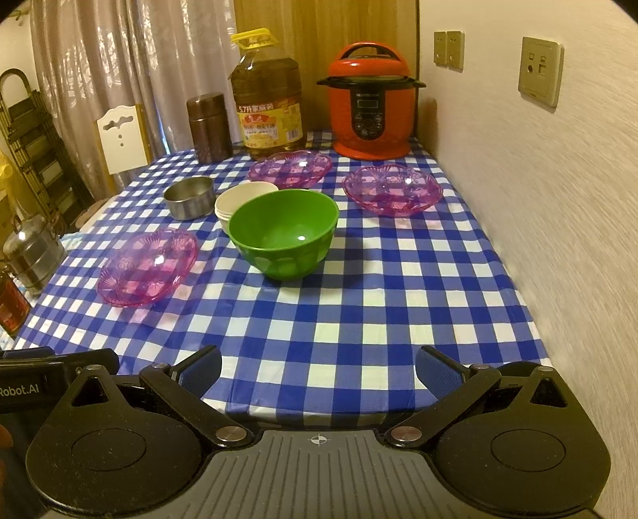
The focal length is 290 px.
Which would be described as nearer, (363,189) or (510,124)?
(510,124)

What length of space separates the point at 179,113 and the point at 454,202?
1.775m

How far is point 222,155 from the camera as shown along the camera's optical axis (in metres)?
0.779

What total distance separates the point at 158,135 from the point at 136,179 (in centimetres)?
115.8

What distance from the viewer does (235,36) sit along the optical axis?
1.648ft

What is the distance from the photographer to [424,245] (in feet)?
1.454

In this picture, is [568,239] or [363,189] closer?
[568,239]

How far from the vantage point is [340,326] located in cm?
34.5

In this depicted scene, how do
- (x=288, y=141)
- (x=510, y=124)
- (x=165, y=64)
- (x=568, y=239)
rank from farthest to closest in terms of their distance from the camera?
(x=165, y=64)
(x=288, y=141)
(x=510, y=124)
(x=568, y=239)

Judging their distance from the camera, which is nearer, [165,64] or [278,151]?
[278,151]

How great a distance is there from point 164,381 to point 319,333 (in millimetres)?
270

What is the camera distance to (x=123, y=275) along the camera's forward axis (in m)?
0.445

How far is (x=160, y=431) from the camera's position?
0.170 feet

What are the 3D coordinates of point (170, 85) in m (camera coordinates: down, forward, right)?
(-1.178, 1.400, -0.915)

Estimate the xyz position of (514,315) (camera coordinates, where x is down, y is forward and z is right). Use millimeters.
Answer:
(52, 326, 255)

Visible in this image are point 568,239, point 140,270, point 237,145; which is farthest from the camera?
point 237,145

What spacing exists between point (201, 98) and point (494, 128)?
0.721 m

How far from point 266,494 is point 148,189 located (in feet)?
2.768

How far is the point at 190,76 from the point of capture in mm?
1374

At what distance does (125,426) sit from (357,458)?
51 mm

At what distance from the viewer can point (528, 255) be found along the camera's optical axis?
33.4 centimetres

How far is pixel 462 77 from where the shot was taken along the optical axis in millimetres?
443

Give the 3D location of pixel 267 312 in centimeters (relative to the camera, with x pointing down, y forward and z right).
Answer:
(4.6, 36.8, -6.3)
